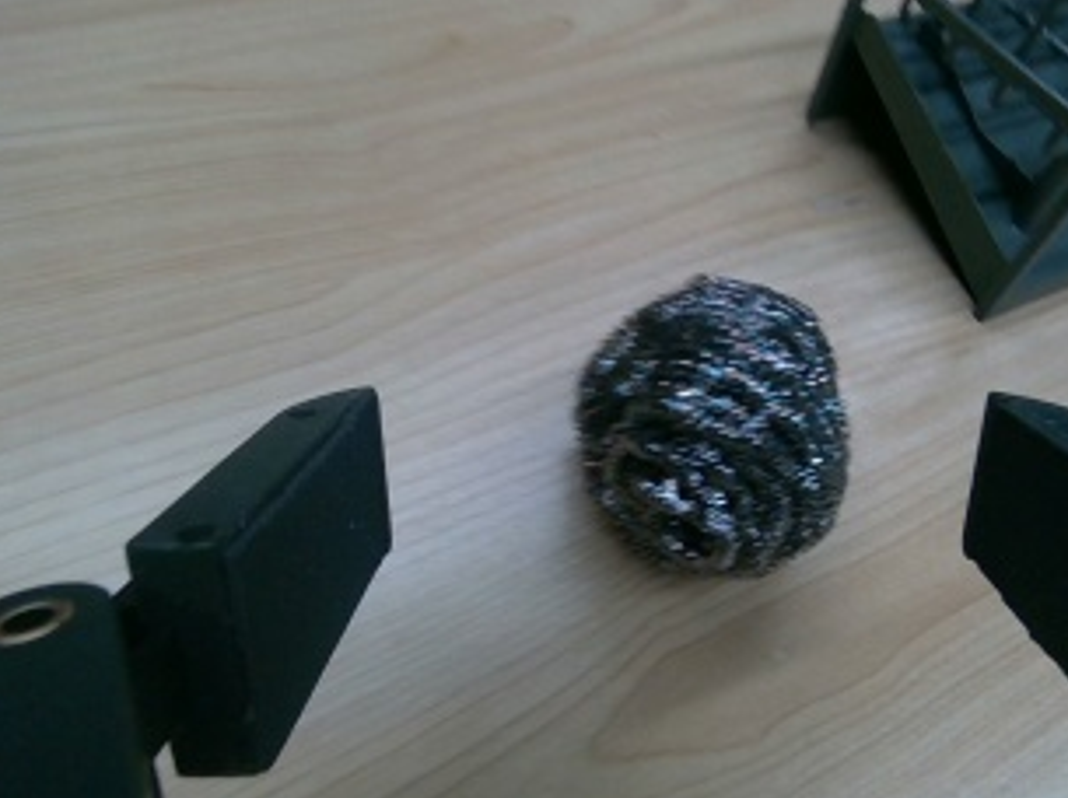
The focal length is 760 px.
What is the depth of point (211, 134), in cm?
22.2
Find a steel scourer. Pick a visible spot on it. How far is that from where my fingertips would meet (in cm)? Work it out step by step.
Where the fingertips would meet: at (675, 432), depth ≈ 11.2 cm
Steel scourer: at (716, 425), depth ≈ 13.4 cm
Ahead = object depth − fingertip depth = 13.4 − 11.2 = 2.2 cm
Right of the fingertips ≈ 0.9 cm
Down from the fingertips ≈ 0.0 cm
Distance = √(ahead² + right² + down²) = √(2.2² + 0.9² + 0.0²) = 2.4 cm
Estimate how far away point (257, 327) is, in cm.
18.9
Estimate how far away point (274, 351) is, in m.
0.186
